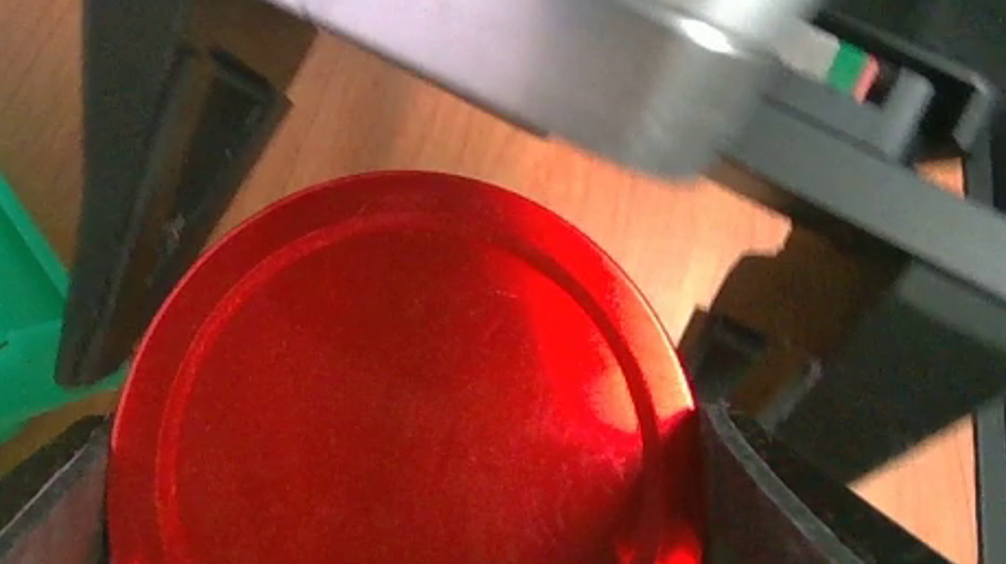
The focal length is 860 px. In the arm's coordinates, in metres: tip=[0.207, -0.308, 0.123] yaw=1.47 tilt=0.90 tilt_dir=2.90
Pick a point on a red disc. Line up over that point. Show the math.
Red disc: pixel (407, 442)
Going straight down, the gripper lands at: (413, 469)
Gap right in the picture ≈ -0.002 m
Gap up in the picture ≈ 0.002 m
Picture right, in the arm's axes = (cos(yaw), sin(yaw)) = (cos(1.47), sin(1.47)) = (0.101, 0.995)
Picture up, in the arm's axes = (-sin(yaw), cos(yaw)) = (-0.995, 0.101)
Move = gap right × picture right + gap up × picture up = -0.002 × (0.101, 0.995) + 0.002 × (-0.995, 0.101) = (-0.002, -0.002) m
Target = tip + move = (0.207, -0.308) + (-0.002, -0.002) = (0.205, -0.310) m
Distance to move = √((-0.002)² + (-0.002)²) = 0.003 m
Lined up before the move (within 0.02 m)? 0.003 < 0.02, so yes
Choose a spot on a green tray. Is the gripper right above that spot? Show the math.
Green tray: pixel (1, 320)
Going straight down, the gripper lands at: (413, 469)
Gap right in the picture ≈ -0.066 m
Gap up in the picture ≈ 0.032 m
Picture right, in the arm's axes = (cos(yaw), sin(yaw)) = (cos(1.47), sin(1.47)) = (0.101, 0.995)
Picture up, in the arm's axes = (-sin(yaw), cos(yaw)) = (-0.995, 0.101)
Move = gap right × picture right + gap up × picture up = -0.066 × (0.101, 0.995) + 0.032 × (-0.995, 0.101) = (-0.039, -0.062) m
Target = tip + move = (0.207, -0.308) + (-0.039, -0.062) = (0.168, -0.370) m
Distance to move = √((-0.039)² + (-0.062)²) = 0.073 m
Lined up (within 0.02 m)? 0.073 ≥ 0.02, so no
